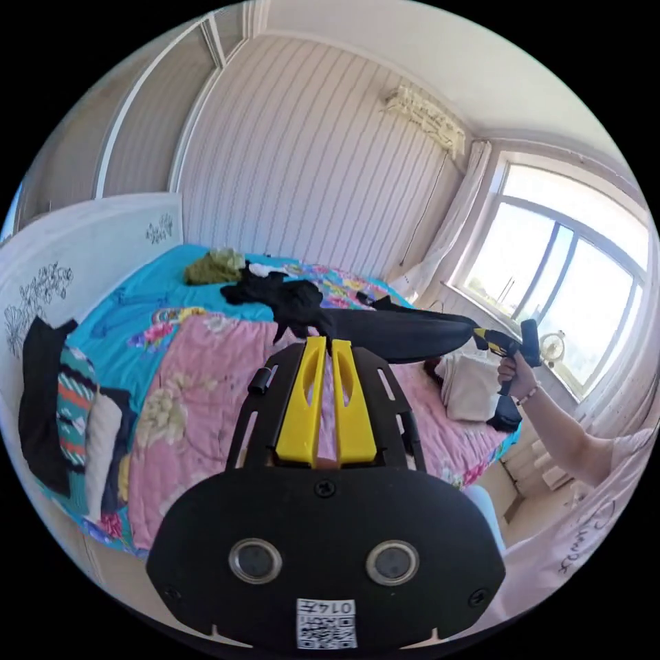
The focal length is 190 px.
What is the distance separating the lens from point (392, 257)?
2.539 m

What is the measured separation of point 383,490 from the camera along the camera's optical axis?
45mm

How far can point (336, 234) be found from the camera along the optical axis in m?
2.153

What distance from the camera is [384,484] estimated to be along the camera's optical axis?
0.153 ft

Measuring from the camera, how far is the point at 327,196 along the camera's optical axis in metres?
1.837

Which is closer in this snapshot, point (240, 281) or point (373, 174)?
point (240, 281)

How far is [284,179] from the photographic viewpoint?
1594 millimetres

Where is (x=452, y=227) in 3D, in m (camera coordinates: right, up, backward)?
(1.610, 1.479, -2.063)

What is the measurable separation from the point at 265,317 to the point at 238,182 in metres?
1.630

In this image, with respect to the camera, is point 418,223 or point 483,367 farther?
point 418,223

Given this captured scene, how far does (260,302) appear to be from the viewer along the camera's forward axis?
1.160 meters

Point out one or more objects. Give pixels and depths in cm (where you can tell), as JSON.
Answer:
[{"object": "green garment", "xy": [212, 266], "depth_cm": 122.6}, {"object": "pink floral quilt", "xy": [199, 384], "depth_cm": 58.1}, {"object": "white headboard", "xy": [82, 240]}, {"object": "window", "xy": [570, 289]}]

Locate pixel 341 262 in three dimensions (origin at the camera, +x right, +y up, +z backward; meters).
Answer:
(0.109, 0.965, -2.404)

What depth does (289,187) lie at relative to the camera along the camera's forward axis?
5.453 feet

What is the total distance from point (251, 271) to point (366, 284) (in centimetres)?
134.7

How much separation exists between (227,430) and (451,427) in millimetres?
963

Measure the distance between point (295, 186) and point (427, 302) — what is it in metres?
2.363

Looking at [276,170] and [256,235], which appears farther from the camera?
[256,235]
